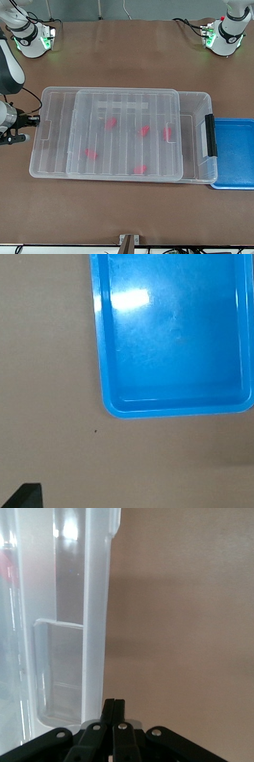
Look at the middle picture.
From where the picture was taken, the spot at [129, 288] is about 64.0 cm away.
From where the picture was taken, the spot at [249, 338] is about 59.9 cm away.
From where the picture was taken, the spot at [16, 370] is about 69.5 cm away.
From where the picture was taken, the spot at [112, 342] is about 65.3 cm away.
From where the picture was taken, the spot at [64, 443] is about 70.3 cm away.
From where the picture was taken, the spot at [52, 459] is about 71.2 cm away.
